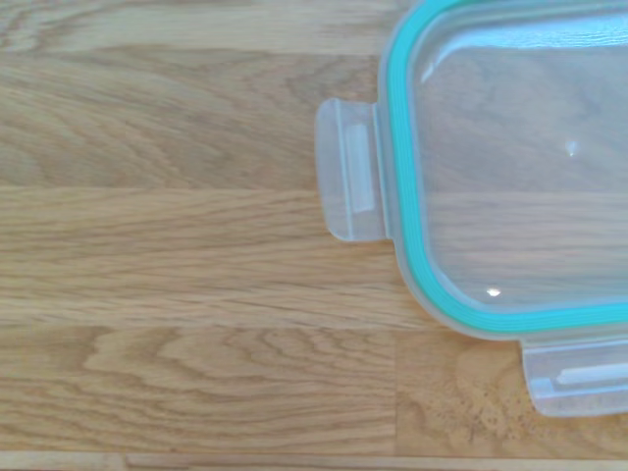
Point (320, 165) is 0 mm above the table.
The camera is 215 mm above the table.
